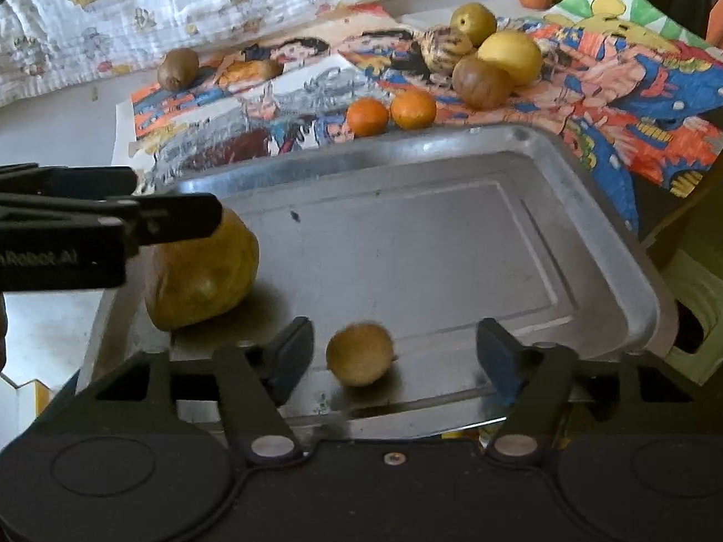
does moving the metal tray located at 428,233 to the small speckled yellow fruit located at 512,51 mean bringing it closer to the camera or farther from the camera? farther
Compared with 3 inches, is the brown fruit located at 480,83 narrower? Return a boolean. true
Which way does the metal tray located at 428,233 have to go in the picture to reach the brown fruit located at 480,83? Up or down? up
